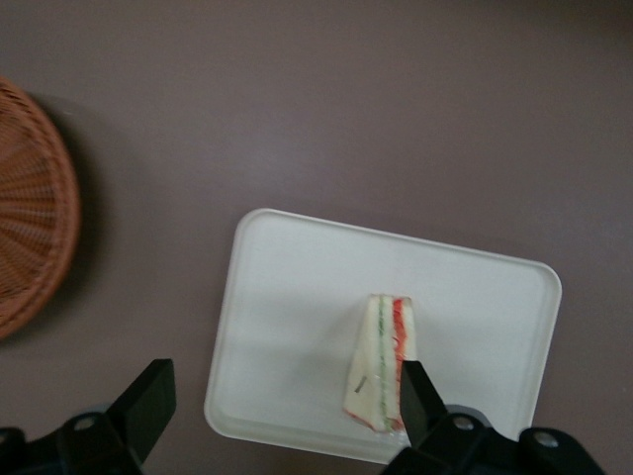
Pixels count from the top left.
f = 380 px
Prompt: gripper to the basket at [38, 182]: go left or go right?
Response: Left.

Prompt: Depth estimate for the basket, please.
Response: Approx. 0.410m.

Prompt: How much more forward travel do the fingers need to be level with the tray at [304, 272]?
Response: Approx. 0.273m.

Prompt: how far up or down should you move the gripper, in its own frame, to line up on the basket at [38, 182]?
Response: Up by 0.075m.

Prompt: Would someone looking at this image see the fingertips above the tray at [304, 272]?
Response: No.

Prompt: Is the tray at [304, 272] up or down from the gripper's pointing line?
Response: Down.

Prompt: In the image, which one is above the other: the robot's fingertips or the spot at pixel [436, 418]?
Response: The robot's fingertips.

